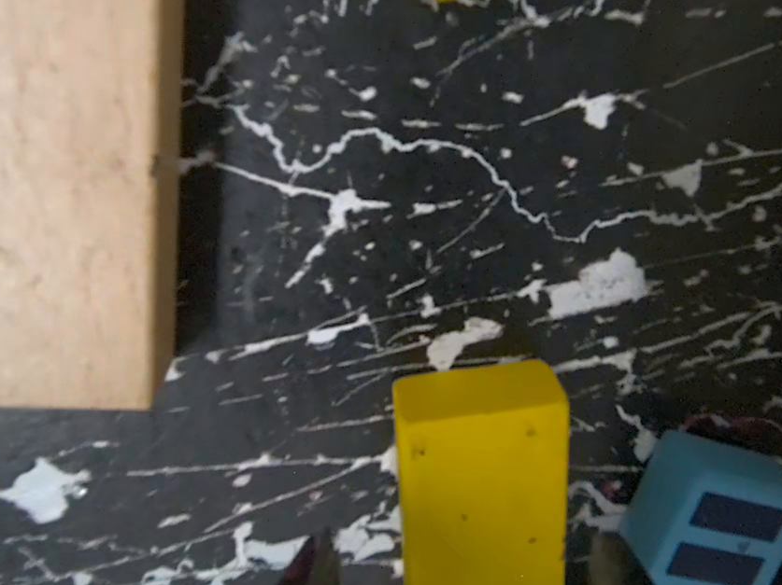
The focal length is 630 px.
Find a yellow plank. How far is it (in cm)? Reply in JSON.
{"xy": [477, 424], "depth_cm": 10.5}
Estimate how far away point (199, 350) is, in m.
0.107
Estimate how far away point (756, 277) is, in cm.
12.5
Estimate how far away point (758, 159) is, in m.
0.118
